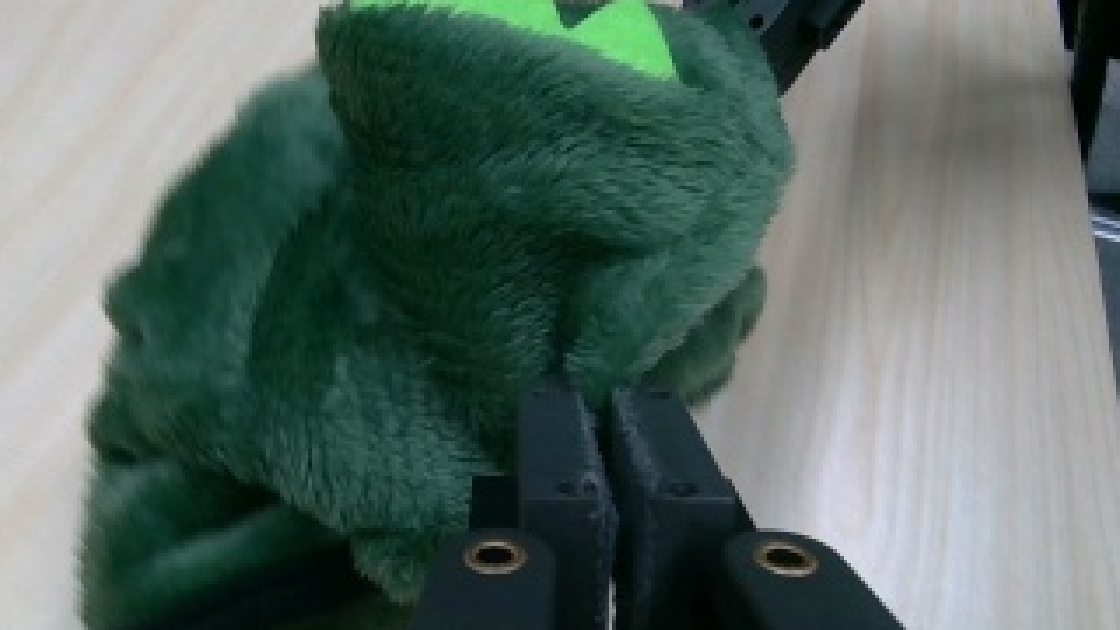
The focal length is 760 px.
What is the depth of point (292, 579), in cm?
13.7
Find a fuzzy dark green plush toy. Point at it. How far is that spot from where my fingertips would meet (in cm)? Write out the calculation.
Where the fingertips would meet: pixel (594, 432), depth: about 11.2 cm
Fuzzy dark green plush toy: pixel (467, 222), depth: about 11.8 cm
Forward = object depth - fingertip depth = 11.8 - 11.2 = 0.6 cm
Right of the fingertips: about -1.9 cm
Down from the fingertips: about -3.2 cm
Total distance = sqrt(forward^2 + right^2 + down^2) = sqrt(0.6^2 + (-1.9)^2 + (-3.2)^2) = 3.8 cm
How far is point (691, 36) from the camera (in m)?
0.123
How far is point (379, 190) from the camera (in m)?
0.119
